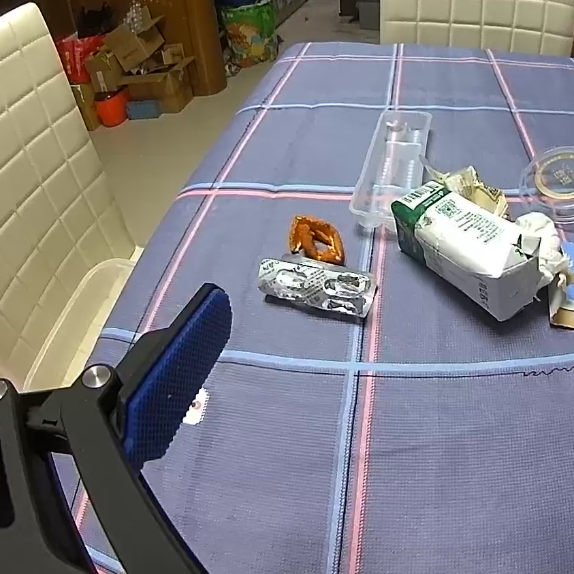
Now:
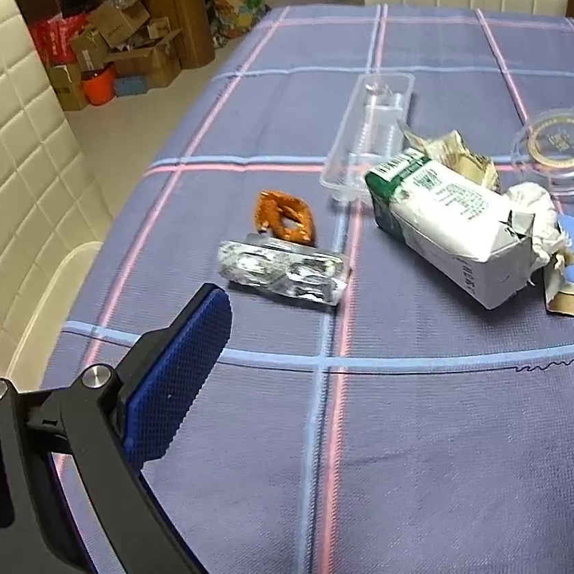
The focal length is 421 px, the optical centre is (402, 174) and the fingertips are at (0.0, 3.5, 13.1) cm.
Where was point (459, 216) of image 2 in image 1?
[475, 240]
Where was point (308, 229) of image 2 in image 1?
[338, 250]
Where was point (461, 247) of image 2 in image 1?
[477, 266]
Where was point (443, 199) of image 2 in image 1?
[462, 225]
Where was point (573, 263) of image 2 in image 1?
out of view
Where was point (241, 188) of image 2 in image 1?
[273, 212]
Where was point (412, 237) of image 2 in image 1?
[433, 259]
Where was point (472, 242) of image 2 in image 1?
[487, 261]
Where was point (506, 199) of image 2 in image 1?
[516, 226]
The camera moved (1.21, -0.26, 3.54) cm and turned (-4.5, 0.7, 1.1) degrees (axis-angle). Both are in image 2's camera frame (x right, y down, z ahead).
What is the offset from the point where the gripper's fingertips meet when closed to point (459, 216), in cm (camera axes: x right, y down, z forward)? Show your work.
In image 1: (475, 240)
Lens distortion: too large to triangulate
Depth by eye ≈ 21.8 cm
Right of the camera = (x - centre x) * depth / focal length = (459 - 402) * 21.8 / 421 = 3.0 cm
Down from the camera = (y - centre y) * depth / focal length = (216 - 174) * 21.8 / 421 = 2.2 cm
From the fingertips = (right, down, depth) - fingertips = (3.0, 2.2, 21.8) - (0.0, 3.5, 13.1) = (3.0, -1.3, 8.7) cm
Between the fingers? no
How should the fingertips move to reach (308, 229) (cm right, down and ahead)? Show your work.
In image 1: (338, 250)
Lens distortion: small
Without the rotation = (338, 250) rotated by (4.5, -0.7, -1.1) degrees = (335, 218)
Disparity in x = 335 - 308 = 27 px
Pixels from centre = 335 - 402 = -67 px
Depth = (focal length * move right - pixels from centre * move ahead) / disparity = (421 * 1.21 - (-67) * 3.54) / 27 = (509.41 - (-237.18)) / 27 = 746.59 / 27 = 27.7 cm
Right of the camera ≈ -6.4 cm
Down from the camera ≈ 3.7 cm
From the fingertips = (right, down, depth) - fingertips = (-6.4, 3.7, 27.7) - (0.0, 3.5, 13.1) = (-6.4, 0.2, 14.6) cm
Between the fingers? no
